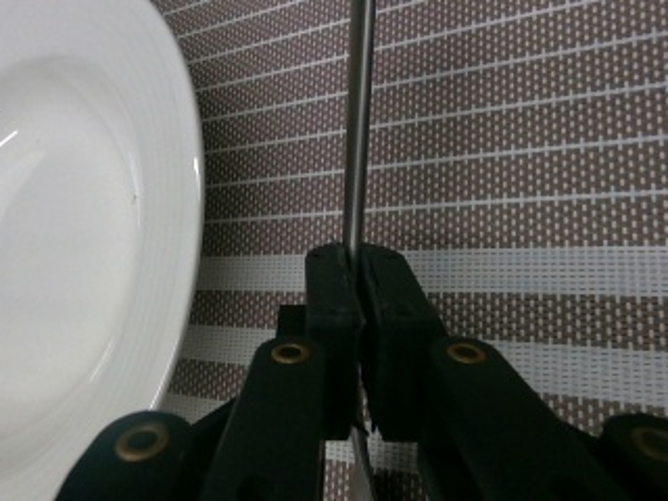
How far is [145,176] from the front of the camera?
0.426 feet

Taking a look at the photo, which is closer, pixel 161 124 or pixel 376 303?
pixel 376 303

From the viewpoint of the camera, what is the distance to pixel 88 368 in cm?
15.2

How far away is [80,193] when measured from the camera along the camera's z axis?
0.170 metres

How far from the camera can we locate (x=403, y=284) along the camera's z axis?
0.273 ft

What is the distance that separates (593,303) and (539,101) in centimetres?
5.2

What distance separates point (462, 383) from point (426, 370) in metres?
0.010

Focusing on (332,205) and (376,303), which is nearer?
(376,303)

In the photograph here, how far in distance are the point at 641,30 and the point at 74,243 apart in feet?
0.617

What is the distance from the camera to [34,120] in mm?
183

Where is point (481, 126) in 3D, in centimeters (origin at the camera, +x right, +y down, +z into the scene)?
(3.9, -3.3, 12.2)

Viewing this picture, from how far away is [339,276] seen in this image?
3.43 inches

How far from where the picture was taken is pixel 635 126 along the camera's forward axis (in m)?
0.108

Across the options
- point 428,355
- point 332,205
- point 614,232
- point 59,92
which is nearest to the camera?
point 428,355

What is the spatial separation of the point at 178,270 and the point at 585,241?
0.097 metres

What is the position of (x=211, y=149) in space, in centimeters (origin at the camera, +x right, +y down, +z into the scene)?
(-4.3, -3.6, 15.8)

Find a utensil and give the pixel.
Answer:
[360,126]

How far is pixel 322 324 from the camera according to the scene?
75mm
